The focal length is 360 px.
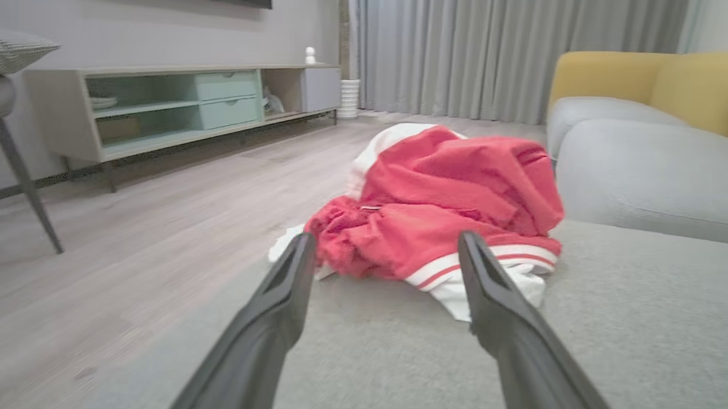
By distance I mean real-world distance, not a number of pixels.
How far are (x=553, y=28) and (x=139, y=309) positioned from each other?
3.705m

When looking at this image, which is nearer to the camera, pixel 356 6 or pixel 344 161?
pixel 344 161

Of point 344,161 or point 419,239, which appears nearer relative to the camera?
point 419,239

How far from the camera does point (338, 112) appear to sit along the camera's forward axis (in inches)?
134.19

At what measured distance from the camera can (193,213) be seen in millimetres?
1374

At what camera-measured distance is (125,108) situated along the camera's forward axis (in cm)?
164.1

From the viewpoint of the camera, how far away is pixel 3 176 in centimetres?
149.3

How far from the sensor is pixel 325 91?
9.470ft

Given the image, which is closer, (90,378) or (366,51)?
(90,378)

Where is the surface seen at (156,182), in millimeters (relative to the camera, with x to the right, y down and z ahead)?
(-976, -105, 1721)

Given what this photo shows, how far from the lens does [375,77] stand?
395.9 centimetres

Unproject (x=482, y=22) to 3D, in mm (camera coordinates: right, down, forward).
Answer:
(1138, -1747, 3360)

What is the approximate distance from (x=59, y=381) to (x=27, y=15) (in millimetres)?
1594

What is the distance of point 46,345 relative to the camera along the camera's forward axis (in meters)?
0.739

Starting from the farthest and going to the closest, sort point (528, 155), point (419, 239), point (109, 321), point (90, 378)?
point (109, 321) > point (90, 378) > point (528, 155) > point (419, 239)

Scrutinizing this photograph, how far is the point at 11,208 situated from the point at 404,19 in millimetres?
3455

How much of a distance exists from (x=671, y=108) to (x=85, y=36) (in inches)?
119.17

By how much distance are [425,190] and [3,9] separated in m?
1.958

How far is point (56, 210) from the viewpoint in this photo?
1403 mm

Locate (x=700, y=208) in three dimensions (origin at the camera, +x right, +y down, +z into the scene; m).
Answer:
(0.588, 0.006, 0.570)

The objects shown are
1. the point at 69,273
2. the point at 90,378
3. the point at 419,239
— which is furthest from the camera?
the point at 69,273

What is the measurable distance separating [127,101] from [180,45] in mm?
493

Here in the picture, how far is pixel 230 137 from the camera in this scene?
2601mm
